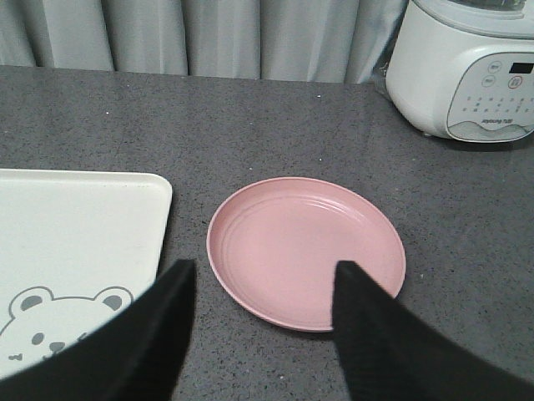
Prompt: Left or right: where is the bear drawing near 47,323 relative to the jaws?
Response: From what I can see, left.

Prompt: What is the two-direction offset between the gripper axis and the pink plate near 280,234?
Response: To center the pink plate near 280,234 on the tool axis, the gripper moves 2.0 cm to the right and 13.6 cm down.

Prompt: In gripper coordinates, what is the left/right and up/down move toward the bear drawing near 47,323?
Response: You'd move 18.1 cm to the left and 16.1 cm down.

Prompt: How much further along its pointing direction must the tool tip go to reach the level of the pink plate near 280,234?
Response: Roughly 29.6 cm.

